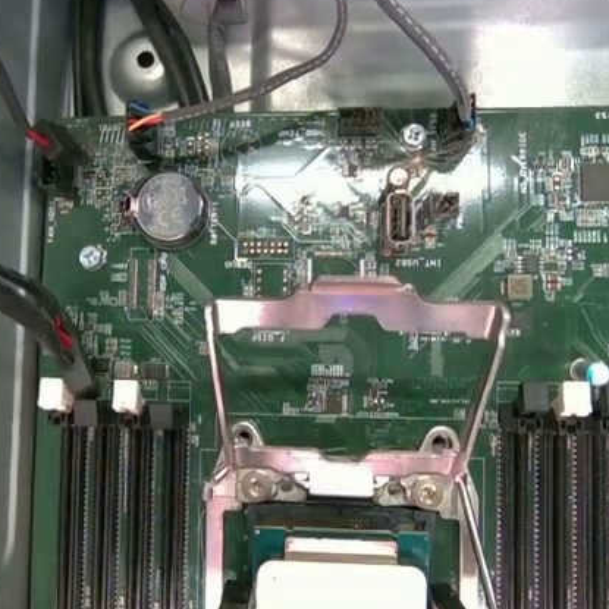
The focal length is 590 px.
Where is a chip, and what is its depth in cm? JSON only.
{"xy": [600, 178], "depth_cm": 16.3}
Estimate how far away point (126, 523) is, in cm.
16.8
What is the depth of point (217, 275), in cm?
17.2
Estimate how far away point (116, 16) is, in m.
0.199
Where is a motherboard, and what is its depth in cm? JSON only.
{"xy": [577, 216], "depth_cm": 16.3}
